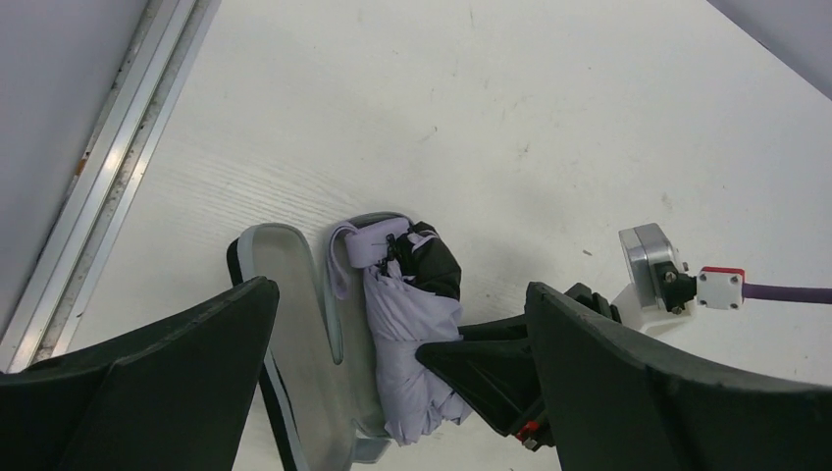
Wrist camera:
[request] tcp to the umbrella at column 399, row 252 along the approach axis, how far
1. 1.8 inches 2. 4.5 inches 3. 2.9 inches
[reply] 2. 4.5 inches
